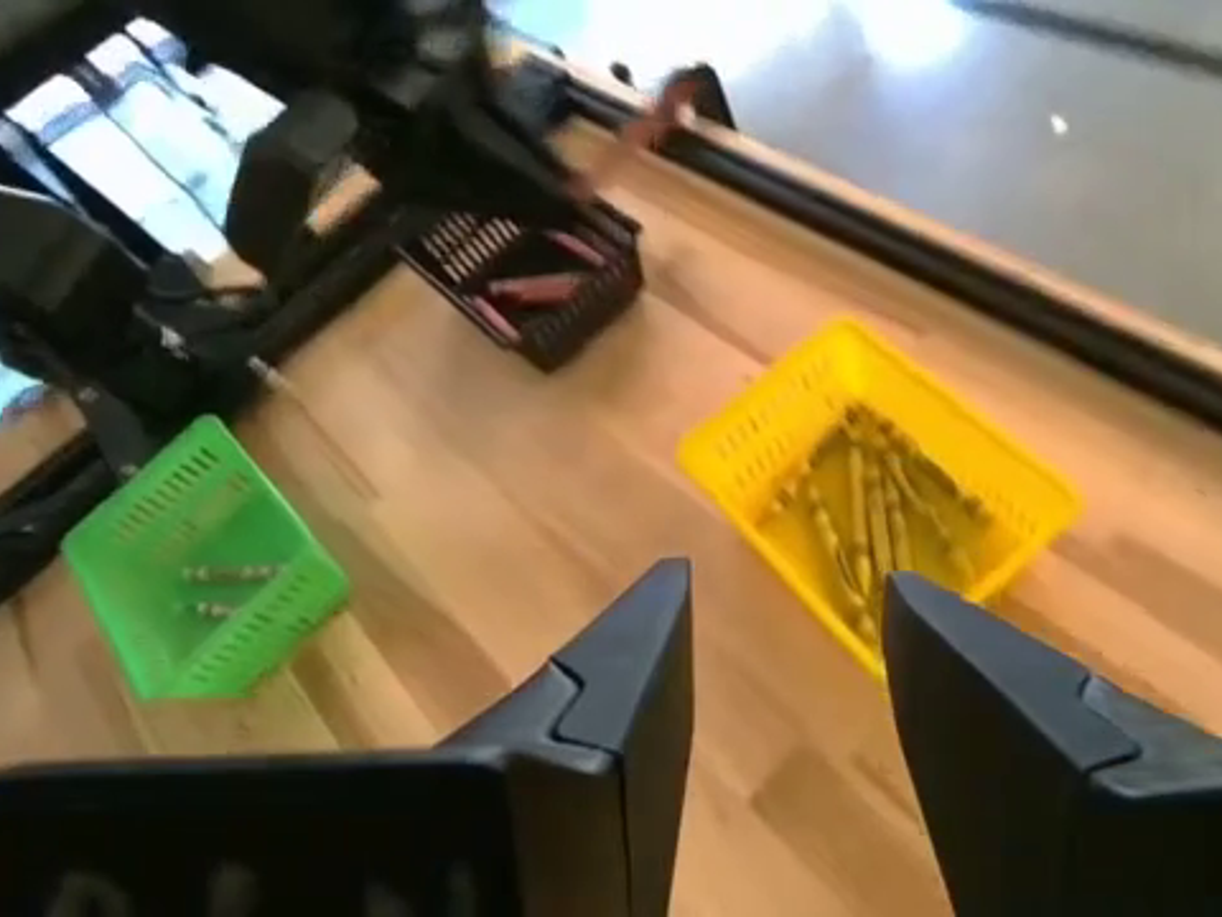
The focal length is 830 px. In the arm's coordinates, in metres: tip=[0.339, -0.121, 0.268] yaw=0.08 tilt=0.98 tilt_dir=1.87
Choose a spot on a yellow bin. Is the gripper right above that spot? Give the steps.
Yellow bin: at (843, 370)
Where the gripper would land: (962, 874)
Error right in the picture ~ -0.024 m
Error up in the picture ~ 0.233 m
Picture right, in the arm's axes = (cos(yaw), sin(yaw)) = (cos(0.08), sin(0.08)) = (0.997, 0.080)
Picture up, in the arm's axes = (-sin(yaw), cos(yaw)) = (-0.080, 0.997)
Move = error right * picture right + error up * picture up = -0.024 * (0.997, 0.080) + 0.233 * (-0.080, 0.997) = (-0.043, 0.230) m
Goal = tip + move = (0.339, -0.121) + (-0.043, 0.230) = (0.296, 0.109) m
Distance to move = sqrt((-0.043)**2 + 0.230**2) = 0.234 m
Lined up (within 0.02 m)? 0.234 >= 0.02, so no
